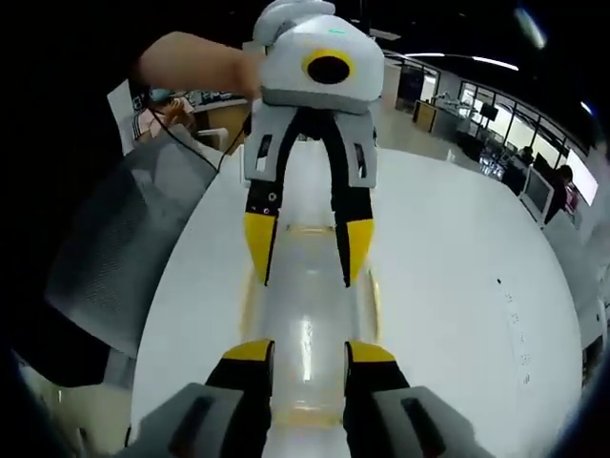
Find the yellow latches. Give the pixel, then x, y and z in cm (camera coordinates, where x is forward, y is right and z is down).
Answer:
(375, 303), at (23.5, 8.6, 7.5)

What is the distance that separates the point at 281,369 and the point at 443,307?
0.748 ft

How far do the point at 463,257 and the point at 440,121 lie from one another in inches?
196.67

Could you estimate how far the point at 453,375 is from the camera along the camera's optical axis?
0.16 metres

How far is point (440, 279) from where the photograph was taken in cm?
25.6

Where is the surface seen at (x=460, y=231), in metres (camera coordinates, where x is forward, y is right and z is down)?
(0.329, 0.323, -0.027)

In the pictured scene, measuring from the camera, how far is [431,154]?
268.4cm

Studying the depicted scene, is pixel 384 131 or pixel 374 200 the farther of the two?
pixel 384 131

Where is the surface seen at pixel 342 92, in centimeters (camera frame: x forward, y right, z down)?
(10.0, 2.3, -9.8)

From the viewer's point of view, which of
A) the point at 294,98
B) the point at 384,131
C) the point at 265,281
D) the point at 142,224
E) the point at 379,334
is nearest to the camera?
the point at 294,98

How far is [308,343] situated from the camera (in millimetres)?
203

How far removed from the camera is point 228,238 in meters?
0.30

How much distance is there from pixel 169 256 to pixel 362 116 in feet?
1.16

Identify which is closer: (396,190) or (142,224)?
(142,224)

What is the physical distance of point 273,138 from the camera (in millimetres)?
123

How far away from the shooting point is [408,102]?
14.497ft

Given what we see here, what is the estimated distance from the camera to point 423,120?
3.63 metres
